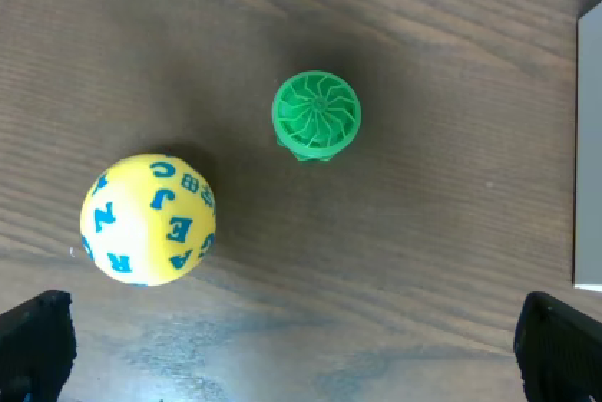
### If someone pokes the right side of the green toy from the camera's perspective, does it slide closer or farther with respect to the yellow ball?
Closer.

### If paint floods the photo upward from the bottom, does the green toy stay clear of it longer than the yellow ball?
Yes.

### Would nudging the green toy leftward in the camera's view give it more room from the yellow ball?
No.

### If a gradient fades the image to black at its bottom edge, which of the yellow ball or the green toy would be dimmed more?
The yellow ball.

